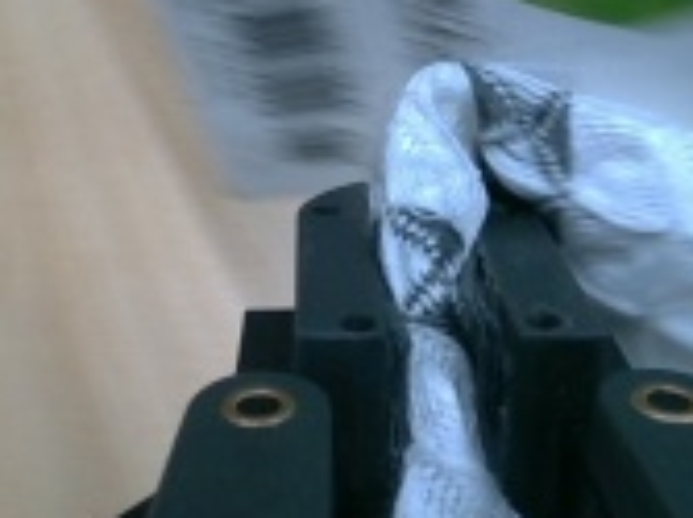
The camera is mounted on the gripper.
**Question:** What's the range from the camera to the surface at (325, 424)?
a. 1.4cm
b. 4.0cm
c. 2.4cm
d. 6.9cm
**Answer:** d.

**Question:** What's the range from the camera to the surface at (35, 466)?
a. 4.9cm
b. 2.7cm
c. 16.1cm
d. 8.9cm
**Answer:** c.

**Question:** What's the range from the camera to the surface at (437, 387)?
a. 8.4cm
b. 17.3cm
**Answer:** a.

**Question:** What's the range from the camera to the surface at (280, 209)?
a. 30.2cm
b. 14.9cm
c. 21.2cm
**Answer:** c.

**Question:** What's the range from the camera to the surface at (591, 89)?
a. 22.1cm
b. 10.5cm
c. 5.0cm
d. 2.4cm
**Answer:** b.

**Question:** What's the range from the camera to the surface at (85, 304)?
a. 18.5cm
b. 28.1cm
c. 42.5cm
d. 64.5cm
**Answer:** a.

